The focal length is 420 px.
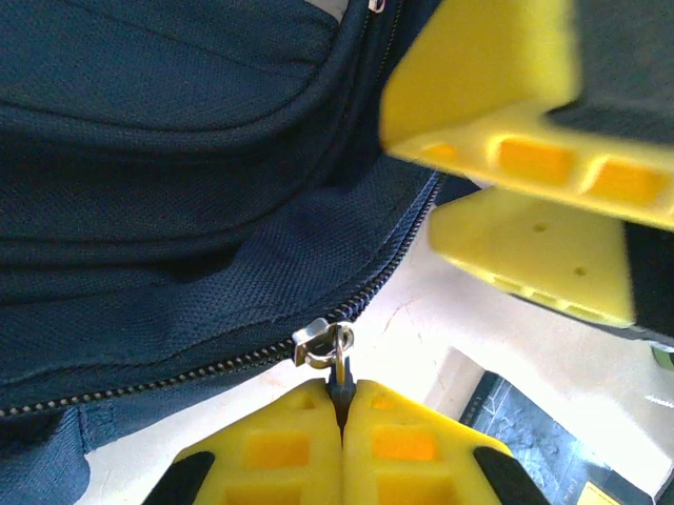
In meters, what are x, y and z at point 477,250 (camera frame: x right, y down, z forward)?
(0.044, 0.000, 0.132)

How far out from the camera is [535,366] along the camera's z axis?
236 millimetres

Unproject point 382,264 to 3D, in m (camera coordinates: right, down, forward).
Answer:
(0.012, 0.004, 0.110)

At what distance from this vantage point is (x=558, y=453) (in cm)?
22.6

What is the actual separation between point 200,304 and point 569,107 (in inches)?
3.33

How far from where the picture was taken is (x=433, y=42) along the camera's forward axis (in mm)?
64

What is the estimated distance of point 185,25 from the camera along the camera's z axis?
146 millimetres

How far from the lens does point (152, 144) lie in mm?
141

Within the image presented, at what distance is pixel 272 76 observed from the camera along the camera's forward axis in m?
0.161

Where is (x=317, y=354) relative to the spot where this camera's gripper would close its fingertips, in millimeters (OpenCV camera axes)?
(-6, -10, 4)

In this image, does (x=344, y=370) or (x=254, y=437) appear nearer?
(x=254, y=437)

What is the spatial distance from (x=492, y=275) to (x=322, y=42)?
0.370ft

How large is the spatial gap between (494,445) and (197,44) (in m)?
0.155

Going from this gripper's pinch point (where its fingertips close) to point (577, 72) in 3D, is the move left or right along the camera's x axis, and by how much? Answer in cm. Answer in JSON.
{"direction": "right", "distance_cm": 2.4}

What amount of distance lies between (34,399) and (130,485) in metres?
0.065

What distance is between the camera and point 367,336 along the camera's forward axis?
186mm

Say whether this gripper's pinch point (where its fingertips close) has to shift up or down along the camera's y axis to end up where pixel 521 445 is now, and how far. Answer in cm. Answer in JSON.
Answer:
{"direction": "down", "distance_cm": 6.9}

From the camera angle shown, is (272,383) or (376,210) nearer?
(376,210)

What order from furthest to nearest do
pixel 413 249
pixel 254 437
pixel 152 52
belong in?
pixel 413 249
pixel 152 52
pixel 254 437

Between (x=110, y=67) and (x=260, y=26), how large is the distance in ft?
0.184

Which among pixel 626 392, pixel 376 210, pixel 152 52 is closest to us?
pixel 376 210

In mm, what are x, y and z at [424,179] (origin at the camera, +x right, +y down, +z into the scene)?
(24, -20, 116)

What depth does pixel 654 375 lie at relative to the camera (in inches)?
11.41

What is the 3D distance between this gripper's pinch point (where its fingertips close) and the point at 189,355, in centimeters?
3.9

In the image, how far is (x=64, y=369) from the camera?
0.328 feet

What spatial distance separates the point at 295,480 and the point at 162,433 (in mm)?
112

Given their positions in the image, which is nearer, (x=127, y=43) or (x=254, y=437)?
(x=254, y=437)
